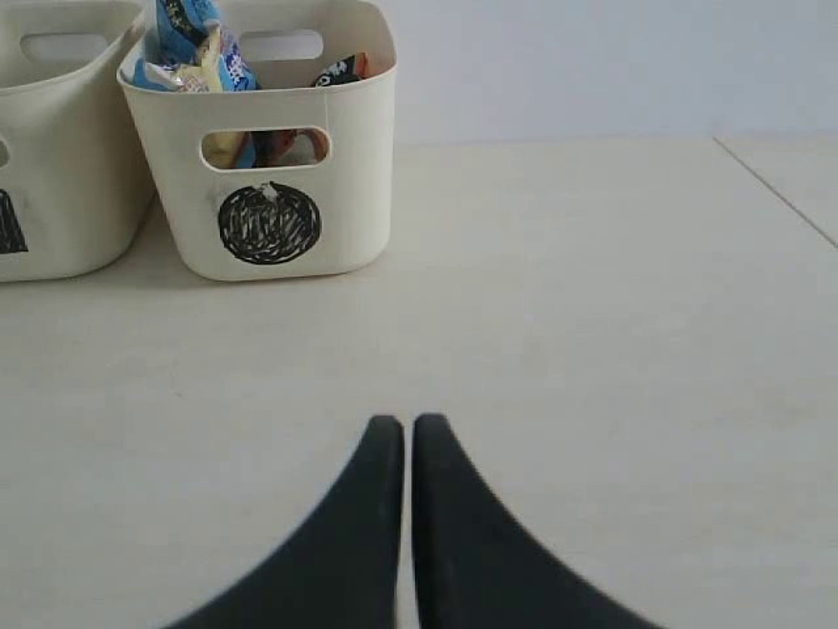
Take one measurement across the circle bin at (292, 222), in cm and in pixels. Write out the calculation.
True span ≈ 15.6 cm
Edges: (144, 148), (391, 129)
Span in the image = √((391 - 144)² + (148 - 129)²) = 248 px
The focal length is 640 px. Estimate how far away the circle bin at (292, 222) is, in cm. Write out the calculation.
Distance = focal length · true span / span in the image = 640 · 15.6 / 248 = 40.3 cm
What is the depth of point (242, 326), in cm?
42.7
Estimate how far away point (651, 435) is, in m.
0.350
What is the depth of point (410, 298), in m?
0.454
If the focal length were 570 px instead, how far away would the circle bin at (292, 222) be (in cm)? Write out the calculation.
Distance = focal length · true span / span in the image = 570 · 15.6 / 248 = 35.9 cm
